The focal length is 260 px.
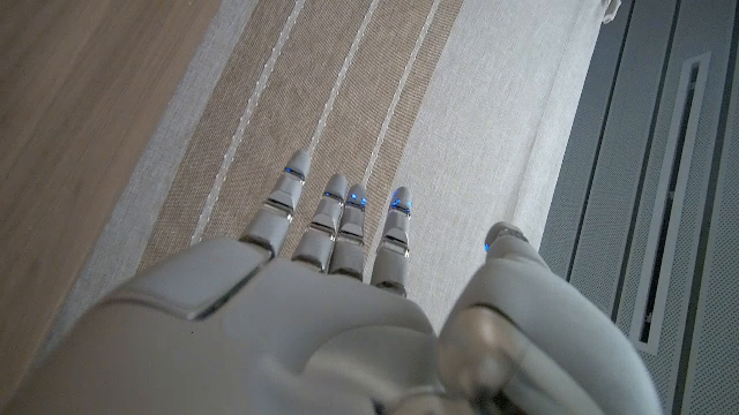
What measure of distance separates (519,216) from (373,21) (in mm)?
493

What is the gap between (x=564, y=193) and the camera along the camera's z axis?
115.0cm

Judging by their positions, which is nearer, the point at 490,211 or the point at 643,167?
the point at 490,211

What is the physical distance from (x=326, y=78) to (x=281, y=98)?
8.3cm

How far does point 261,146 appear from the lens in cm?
38.9

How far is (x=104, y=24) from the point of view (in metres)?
0.206

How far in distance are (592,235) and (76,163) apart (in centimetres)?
143.1

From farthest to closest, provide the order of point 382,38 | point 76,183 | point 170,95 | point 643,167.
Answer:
point 643,167 > point 382,38 > point 170,95 > point 76,183

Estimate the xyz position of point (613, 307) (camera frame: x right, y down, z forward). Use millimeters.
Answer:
(903, 314, 927)

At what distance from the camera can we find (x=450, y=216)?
1.723 feet

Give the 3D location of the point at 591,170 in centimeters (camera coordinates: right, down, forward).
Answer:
(96.4, -17.2, 108.5)

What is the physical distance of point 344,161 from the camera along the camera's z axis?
43.8 centimetres

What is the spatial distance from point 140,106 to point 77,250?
0.167 metres

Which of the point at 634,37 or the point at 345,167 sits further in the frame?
the point at 634,37

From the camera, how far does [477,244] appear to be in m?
0.552

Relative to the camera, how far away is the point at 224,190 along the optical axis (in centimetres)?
37.0

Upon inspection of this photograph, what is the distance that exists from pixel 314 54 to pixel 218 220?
28.8cm

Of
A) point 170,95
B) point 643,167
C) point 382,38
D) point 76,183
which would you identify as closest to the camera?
point 76,183

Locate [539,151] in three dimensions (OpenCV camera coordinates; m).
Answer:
(0.423, -0.139, 0.617)

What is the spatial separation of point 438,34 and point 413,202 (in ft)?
1.033

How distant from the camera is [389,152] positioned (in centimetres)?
47.1

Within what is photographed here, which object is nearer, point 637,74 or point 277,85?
point 277,85

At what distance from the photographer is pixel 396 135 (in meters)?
0.476
